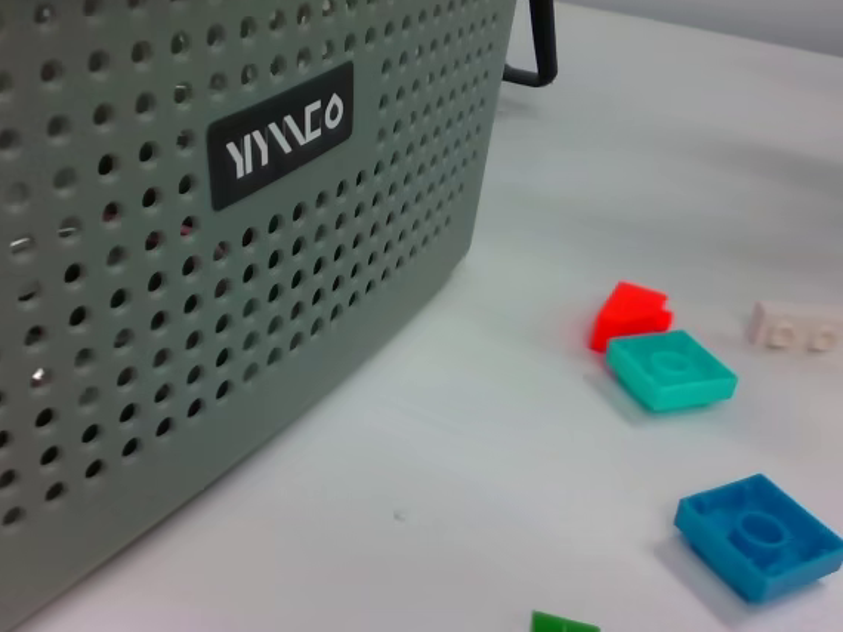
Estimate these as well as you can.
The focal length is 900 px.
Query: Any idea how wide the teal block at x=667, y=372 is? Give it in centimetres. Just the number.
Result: 3.5
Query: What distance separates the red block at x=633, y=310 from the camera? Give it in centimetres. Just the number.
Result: 34.1
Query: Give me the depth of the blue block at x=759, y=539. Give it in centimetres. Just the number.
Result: 24.9
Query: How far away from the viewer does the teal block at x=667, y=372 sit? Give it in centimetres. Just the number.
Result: 31.1
